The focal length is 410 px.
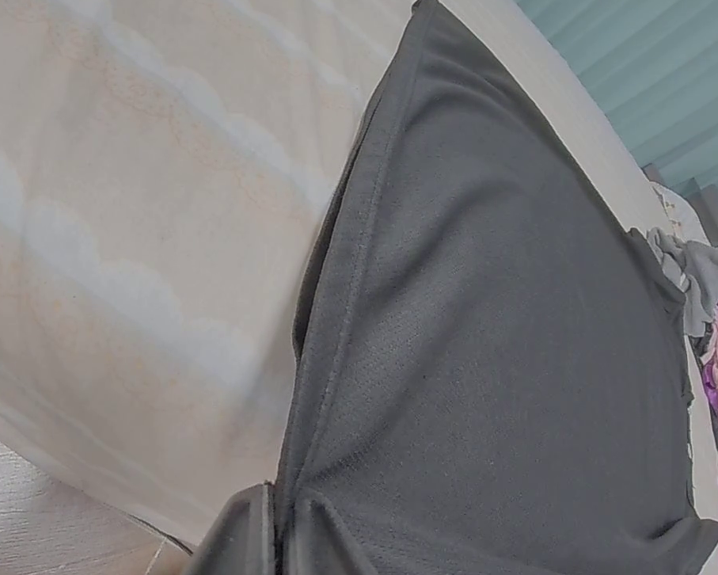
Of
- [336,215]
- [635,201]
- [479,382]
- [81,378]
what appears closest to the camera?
[81,378]

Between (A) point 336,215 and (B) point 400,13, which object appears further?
(B) point 400,13

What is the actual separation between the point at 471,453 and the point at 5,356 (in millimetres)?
186

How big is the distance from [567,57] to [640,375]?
1552 millimetres

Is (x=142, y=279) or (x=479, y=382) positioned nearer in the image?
(x=142, y=279)

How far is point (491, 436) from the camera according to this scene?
0.188 m

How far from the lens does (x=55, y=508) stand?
346 millimetres

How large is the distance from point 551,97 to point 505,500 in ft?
2.000

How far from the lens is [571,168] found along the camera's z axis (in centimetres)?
42.7

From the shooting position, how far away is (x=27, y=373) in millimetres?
105

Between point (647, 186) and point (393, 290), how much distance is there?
1538 mm

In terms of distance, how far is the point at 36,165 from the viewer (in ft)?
0.300

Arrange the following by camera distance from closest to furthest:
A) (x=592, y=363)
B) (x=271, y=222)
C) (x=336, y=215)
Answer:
(x=271, y=222) → (x=336, y=215) → (x=592, y=363)

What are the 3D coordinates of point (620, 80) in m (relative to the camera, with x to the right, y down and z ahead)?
(1.073, -0.806, 1.436)

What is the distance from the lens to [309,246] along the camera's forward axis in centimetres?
14.6

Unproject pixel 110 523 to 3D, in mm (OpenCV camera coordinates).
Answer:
(-279, 281, 383)

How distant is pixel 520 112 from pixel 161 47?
33.8cm

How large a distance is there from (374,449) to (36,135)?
0.489 feet

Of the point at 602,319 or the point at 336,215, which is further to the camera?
the point at 602,319

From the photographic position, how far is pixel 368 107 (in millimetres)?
210

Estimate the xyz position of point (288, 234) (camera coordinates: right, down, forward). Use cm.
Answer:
(-2.4, -1.9, 14.2)

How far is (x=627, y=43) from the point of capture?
1322 millimetres

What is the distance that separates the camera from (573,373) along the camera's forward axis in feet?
0.864
